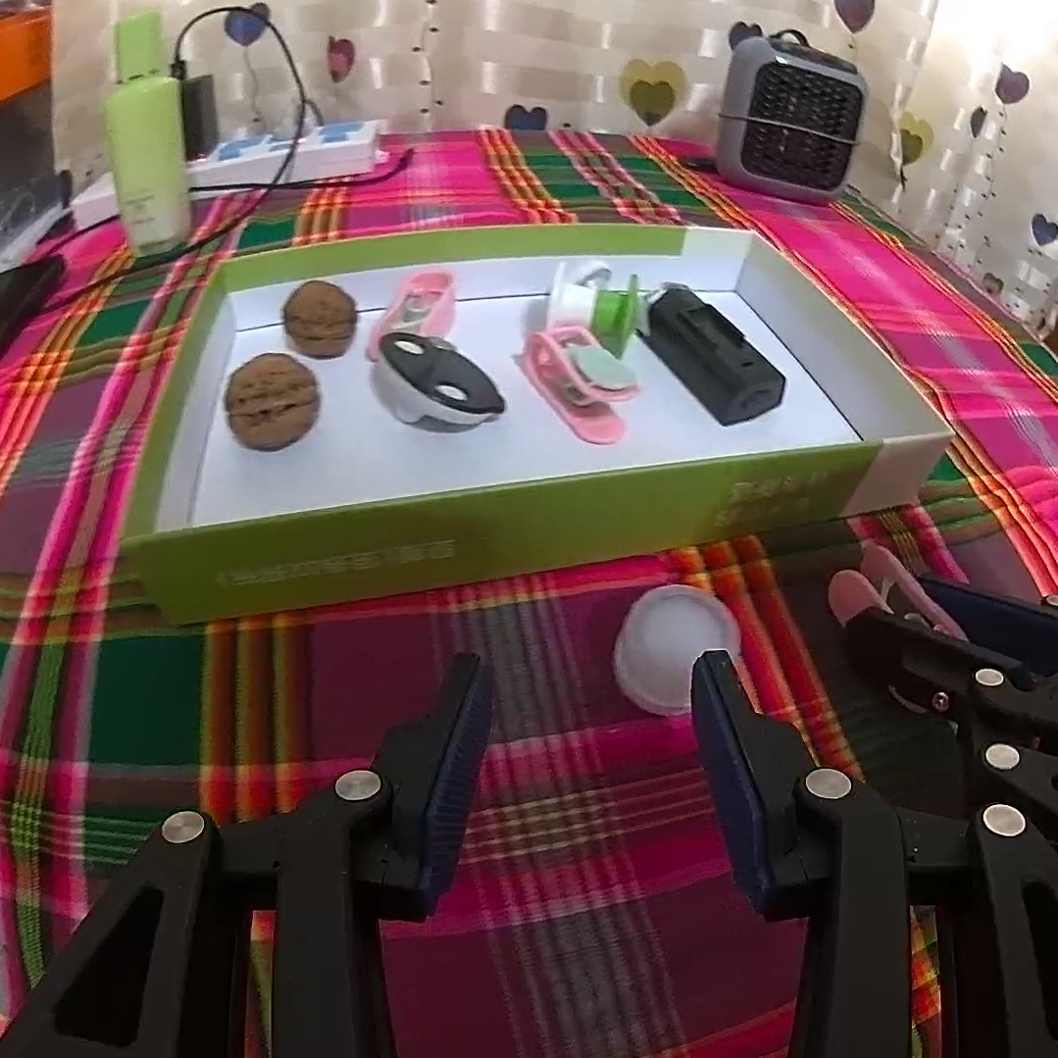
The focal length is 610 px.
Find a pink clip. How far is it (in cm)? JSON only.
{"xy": [549, 368], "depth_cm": 19.9}
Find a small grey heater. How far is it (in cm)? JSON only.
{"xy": [794, 102], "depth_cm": 35.8}
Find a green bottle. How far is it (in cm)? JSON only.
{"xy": [146, 146], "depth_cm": 22.1}
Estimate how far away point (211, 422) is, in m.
0.178
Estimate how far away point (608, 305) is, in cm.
20.9
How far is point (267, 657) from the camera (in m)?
0.133
